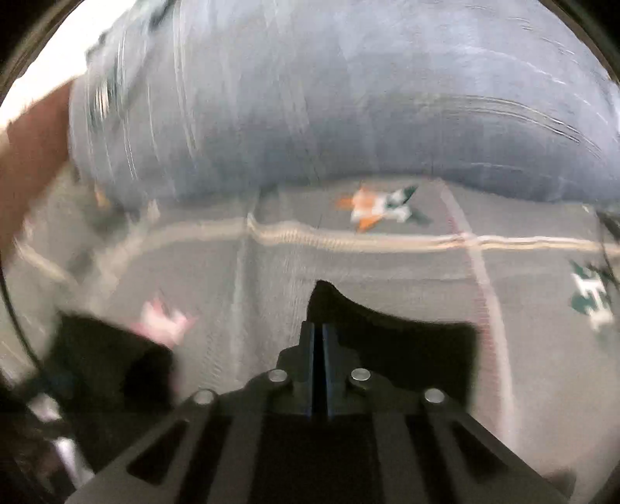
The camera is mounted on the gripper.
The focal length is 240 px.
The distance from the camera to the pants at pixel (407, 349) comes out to 12.1 centimetres.
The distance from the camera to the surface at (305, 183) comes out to 28.4 centimetres.
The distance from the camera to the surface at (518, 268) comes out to 13.6 centimetres.
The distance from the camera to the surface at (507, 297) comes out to 12.5 centimetres.
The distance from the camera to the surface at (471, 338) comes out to 11.6 centimetres.
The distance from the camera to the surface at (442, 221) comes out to 18.7 centimetres.
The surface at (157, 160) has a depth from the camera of 28.1 centimetres.
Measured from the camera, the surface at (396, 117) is 21.6 centimetres away.
